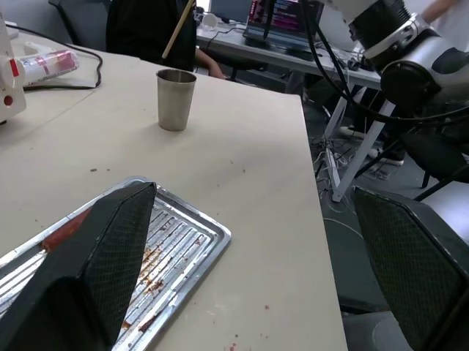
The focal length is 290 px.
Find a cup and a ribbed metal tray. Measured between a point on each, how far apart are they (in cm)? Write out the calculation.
Cup: pixel (176, 83), depth ≈ 41.1 cm
Ribbed metal tray: pixel (186, 240), depth ≈ 28.1 cm
Difference across the image ≈ 19.9 cm
Depth difference = 41.1 - 28.1 = 13.0 cm
Distance = √(difference across the image² + depth difference²) = √(19.9² + 13.0²) = 23.8 cm
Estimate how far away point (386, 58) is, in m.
0.329
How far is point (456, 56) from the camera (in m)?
0.296
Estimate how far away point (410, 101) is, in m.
0.322
